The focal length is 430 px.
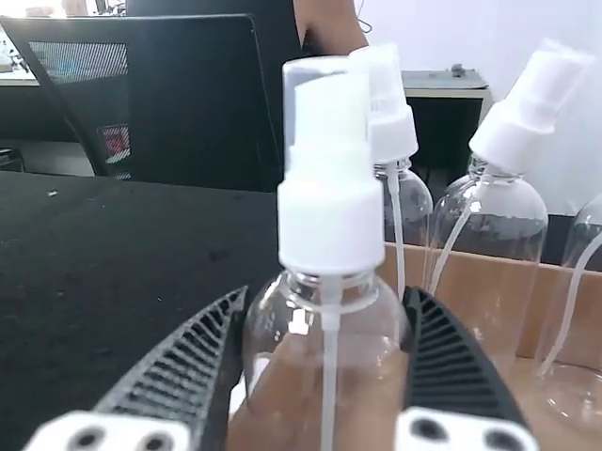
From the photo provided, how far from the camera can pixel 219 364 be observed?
96mm

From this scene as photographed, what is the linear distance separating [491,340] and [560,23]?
1484 millimetres

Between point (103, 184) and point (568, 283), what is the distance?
1.330 ft

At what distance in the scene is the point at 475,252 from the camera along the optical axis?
0.17 m

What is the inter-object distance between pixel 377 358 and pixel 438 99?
5.228 ft

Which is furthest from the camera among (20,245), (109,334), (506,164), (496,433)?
(20,245)

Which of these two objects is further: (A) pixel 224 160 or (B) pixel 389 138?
(A) pixel 224 160

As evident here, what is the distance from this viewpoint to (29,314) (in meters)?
0.24

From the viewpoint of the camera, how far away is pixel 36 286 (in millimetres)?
263

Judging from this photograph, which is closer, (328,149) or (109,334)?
(328,149)

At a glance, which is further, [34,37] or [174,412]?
[34,37]

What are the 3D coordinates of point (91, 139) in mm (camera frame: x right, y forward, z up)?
(-357, 753, 140)

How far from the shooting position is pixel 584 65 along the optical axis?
0.431 feet

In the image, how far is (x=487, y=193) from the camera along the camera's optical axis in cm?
15.6

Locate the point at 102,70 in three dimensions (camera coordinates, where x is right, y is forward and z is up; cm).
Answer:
(-30.6, 67.9, 23.5)

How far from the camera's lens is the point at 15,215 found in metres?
0.37

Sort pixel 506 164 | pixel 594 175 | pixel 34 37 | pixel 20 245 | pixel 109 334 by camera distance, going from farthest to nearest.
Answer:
pixel 594 175 > pixel 34 37 > pixel 20 245 > pixel 109 334 > pixel 506 164

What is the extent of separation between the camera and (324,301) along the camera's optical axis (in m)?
0.10

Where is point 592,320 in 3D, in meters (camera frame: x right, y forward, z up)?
(0.121, 0.175, -0.042)

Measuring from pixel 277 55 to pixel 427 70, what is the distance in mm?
1164

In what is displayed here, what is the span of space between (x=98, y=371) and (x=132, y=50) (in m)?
0.57

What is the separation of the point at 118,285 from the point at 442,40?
1.59 metres

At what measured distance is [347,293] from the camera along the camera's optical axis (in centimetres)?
10.0
